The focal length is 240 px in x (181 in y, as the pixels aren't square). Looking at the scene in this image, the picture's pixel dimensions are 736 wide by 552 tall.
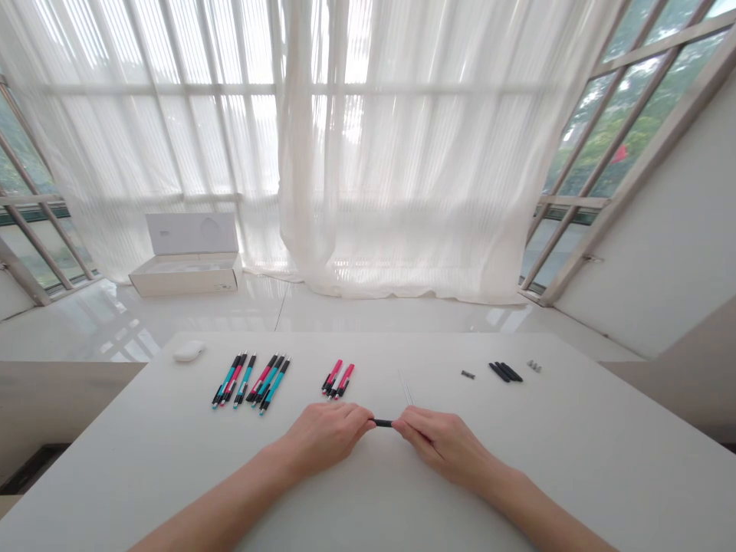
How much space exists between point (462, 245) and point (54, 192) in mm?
1508

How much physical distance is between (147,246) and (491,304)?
1393mm

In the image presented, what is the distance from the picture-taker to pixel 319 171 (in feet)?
2.662

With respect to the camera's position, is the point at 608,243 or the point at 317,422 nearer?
the point at 317,422

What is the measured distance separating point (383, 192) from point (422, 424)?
84.5 cm

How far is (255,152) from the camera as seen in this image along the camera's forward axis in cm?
77.9

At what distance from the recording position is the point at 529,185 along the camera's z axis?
0.939 metres

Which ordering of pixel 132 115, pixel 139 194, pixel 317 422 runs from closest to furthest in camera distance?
pixel 317 422 < pixel 132 115 < pixel 139 194

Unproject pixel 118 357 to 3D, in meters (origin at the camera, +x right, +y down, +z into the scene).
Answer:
(-1.258, 0.551, 0.982)

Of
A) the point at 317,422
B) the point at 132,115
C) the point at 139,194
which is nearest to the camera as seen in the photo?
the point at 317,422

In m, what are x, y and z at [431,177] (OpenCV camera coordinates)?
(0.213, -0.466, 0.916)

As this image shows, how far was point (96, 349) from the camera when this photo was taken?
0.827 m

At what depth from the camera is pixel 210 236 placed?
903 mm

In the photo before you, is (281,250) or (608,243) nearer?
(608,243)

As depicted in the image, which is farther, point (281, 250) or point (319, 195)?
point (281, 250)

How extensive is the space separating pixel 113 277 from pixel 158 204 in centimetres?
45.6

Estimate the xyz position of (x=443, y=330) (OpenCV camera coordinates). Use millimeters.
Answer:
(373, 373, 1362)

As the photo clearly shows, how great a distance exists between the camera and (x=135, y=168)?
700 mm

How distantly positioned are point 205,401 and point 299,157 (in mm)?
898

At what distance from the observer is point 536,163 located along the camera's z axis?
2.950ft

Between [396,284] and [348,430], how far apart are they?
74.5 cm

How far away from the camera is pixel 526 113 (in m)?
0.855

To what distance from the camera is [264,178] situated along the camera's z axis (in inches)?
32.78
